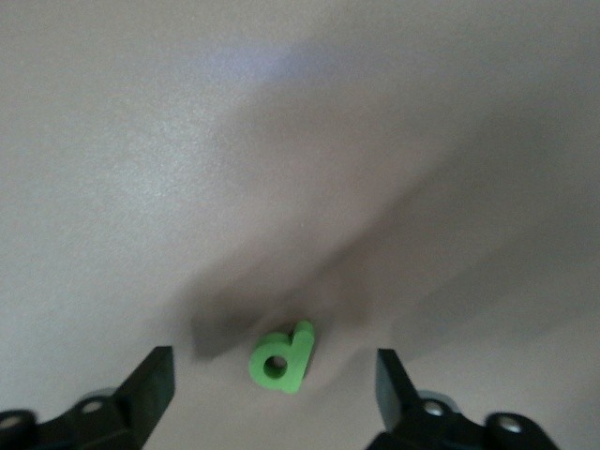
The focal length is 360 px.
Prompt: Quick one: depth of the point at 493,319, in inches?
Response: 6 in.

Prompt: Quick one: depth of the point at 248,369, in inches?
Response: 7 in.

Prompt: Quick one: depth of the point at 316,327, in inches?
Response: 6 in.

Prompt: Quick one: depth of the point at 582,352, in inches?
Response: 6 in.

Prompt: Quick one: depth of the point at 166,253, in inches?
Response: 6 in.

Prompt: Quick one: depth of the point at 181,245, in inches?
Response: 6 in.

